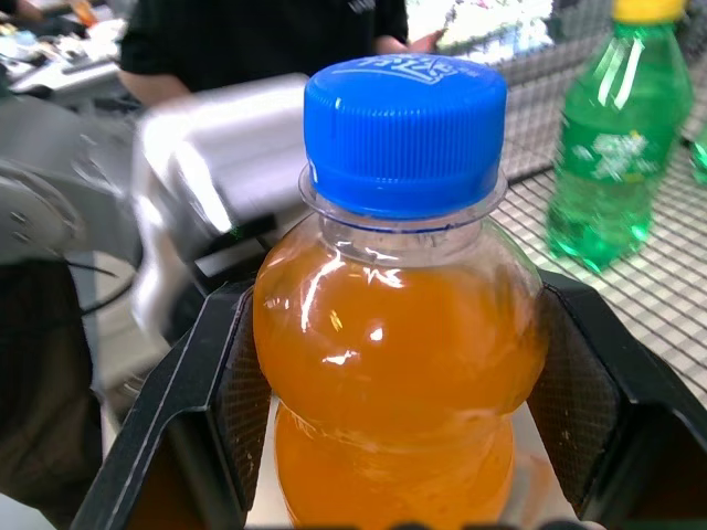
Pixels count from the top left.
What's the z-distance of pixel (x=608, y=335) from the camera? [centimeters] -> 6.7 centimeters
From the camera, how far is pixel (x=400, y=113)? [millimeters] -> 53 millimeters
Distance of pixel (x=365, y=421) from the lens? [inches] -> 2.7 inches
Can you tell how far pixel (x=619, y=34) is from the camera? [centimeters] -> 22.7 centimeters
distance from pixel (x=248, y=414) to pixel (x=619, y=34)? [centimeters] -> 26.6 centimeters
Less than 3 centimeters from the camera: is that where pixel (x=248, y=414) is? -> No
